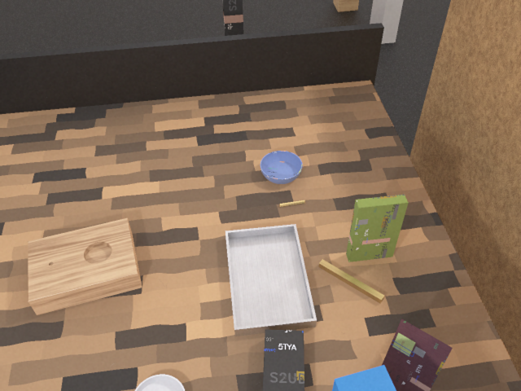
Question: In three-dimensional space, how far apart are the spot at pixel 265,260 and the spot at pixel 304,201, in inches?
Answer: About 5.8 inches.

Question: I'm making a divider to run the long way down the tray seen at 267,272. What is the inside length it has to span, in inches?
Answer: About 7.0 inches.

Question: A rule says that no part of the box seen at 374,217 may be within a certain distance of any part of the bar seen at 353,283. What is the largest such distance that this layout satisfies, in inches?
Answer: About 1.1 inches.

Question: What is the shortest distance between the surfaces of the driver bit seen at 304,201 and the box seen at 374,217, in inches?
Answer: About 5.1 inches.

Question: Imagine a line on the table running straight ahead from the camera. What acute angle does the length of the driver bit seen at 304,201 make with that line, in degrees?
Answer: About 80 degrees.

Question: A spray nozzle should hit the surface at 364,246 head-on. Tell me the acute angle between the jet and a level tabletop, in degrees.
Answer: About 0 degrees.

